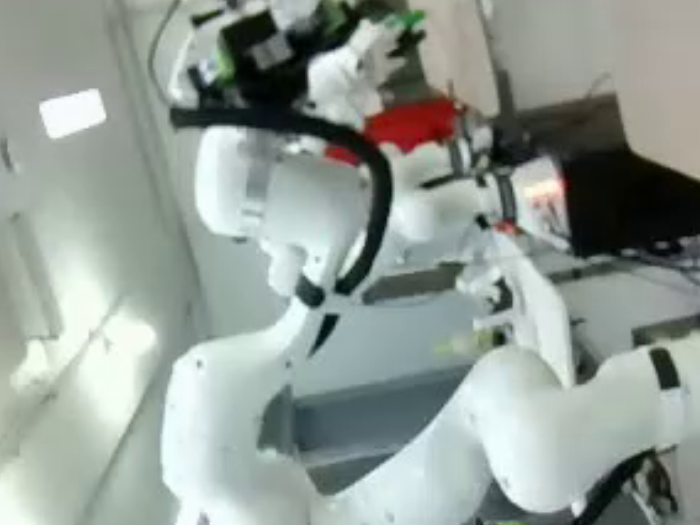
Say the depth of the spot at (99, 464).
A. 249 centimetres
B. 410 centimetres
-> B
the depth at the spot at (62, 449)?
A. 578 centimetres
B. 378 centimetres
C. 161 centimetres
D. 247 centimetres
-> B
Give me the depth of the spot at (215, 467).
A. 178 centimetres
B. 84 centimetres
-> B
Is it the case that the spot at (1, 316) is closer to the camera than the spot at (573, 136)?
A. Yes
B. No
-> B
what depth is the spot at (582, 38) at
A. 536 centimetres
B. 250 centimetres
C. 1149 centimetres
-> B
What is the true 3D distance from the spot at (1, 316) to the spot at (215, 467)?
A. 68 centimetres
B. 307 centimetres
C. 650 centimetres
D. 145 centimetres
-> B
